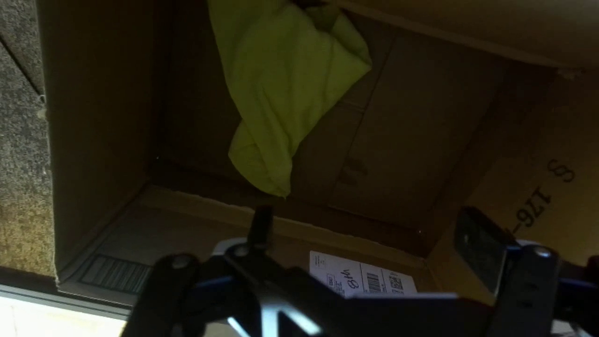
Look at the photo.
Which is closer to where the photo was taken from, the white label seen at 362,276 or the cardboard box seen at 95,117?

the cardboard box

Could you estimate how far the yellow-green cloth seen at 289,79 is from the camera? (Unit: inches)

18.9 in

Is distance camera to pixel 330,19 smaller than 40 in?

yep

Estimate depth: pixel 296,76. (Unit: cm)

47.5 cm

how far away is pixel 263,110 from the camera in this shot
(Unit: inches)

19.5 in

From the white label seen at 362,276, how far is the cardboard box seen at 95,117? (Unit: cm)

36.2 cm

